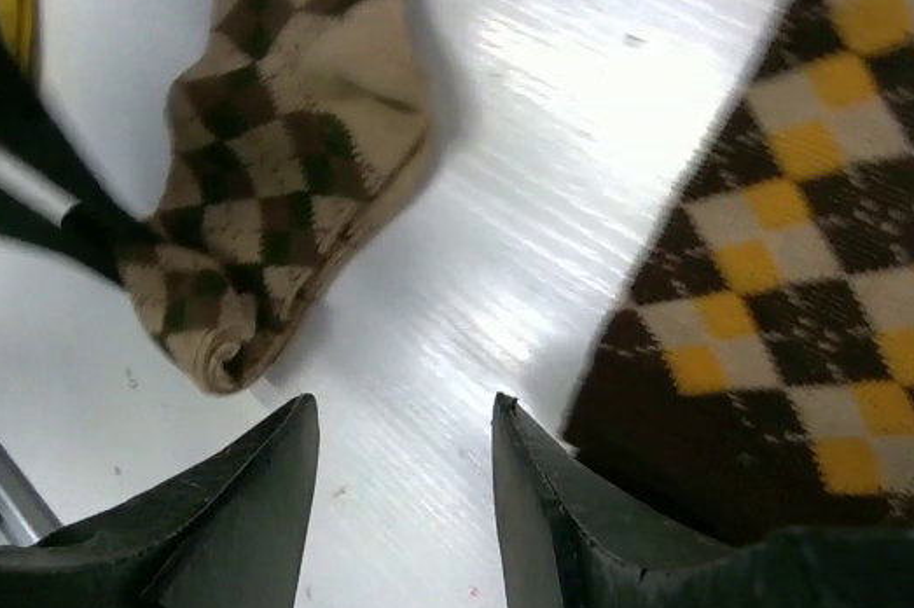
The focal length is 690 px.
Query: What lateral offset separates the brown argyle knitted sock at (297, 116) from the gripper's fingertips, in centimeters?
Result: Left: 3.7 centimeters
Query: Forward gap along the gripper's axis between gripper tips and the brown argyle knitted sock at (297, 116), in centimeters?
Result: 11.0 centimeters
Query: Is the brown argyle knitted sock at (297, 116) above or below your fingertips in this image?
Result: Above
